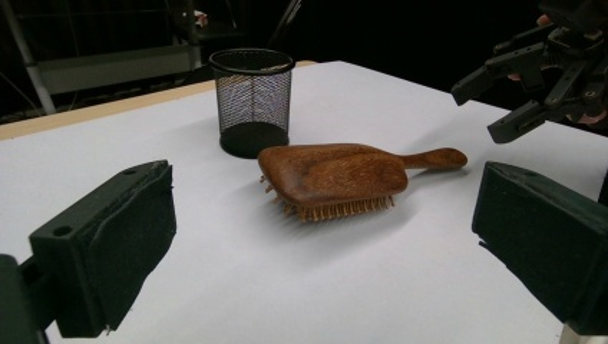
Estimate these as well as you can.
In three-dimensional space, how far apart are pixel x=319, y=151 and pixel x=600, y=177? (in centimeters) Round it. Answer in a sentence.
The distance separating pixel x=319, y=151 and pixel x=600, y=177 is roughly 35 cm.
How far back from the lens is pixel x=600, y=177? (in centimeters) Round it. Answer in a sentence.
Pixel x=600, y=177 appears at a camera distance of 37 cm.
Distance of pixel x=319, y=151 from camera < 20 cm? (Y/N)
N.
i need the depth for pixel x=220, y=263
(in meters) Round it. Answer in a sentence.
Measured from the camera, pixel x=220, y=263 is 0.23 m away.
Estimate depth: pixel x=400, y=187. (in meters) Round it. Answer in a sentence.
The distance between the lens and pixel x=400, y=187 is 0.27 m.
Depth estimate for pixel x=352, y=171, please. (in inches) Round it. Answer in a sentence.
The distance between the lens and pixel x=352, y=171 is 10 in.
